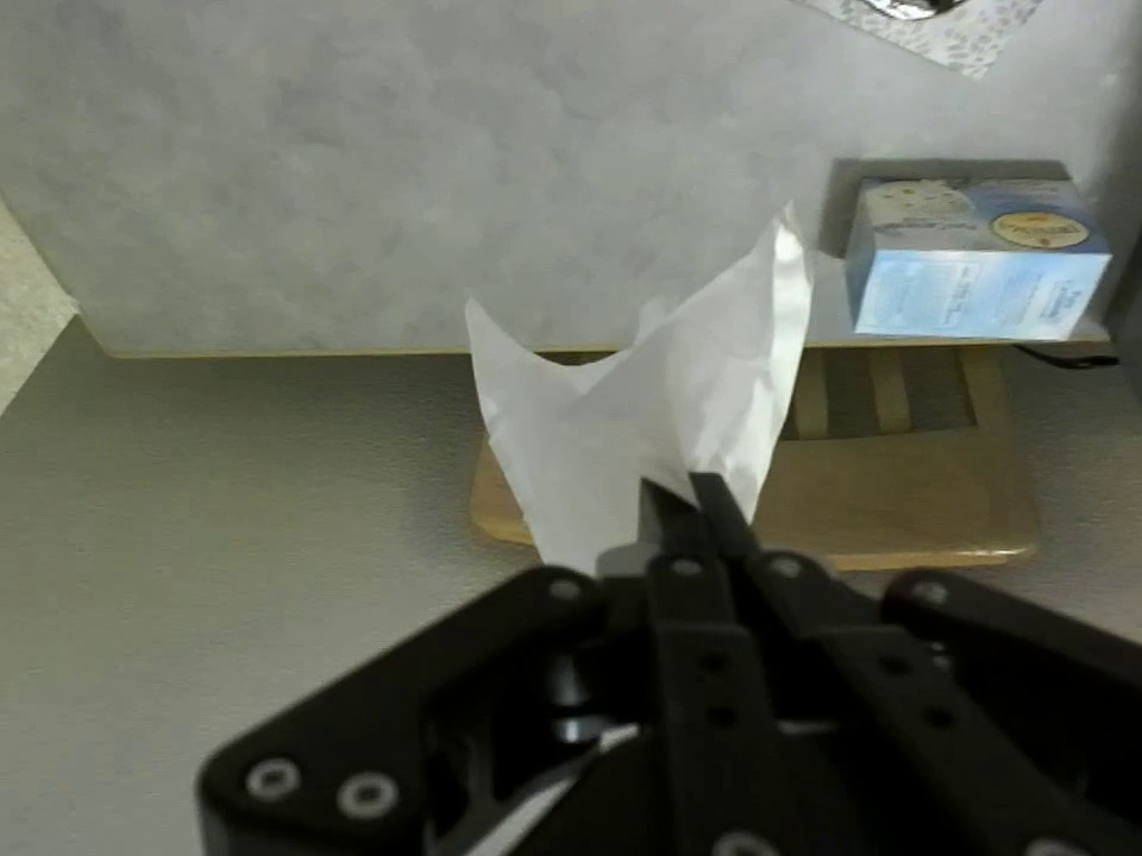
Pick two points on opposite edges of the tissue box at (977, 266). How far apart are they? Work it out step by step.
Real size: about 9.8 cm
Endpoints: (977, 181), (977, 337)
Size in pixels = 337 - 181 = 156 px
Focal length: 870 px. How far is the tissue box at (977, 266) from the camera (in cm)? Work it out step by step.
Depth = focal length * real size / size in pixels = 870 * 9.8 / 156 = 54.7 cm
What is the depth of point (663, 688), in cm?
9.3
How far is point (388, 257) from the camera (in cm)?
70.1
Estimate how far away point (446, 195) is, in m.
0.65
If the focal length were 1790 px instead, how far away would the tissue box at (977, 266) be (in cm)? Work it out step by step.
Depth = focal length * real size / size in pixels = 1790 * 9.8 / 156 = 112.4 cm
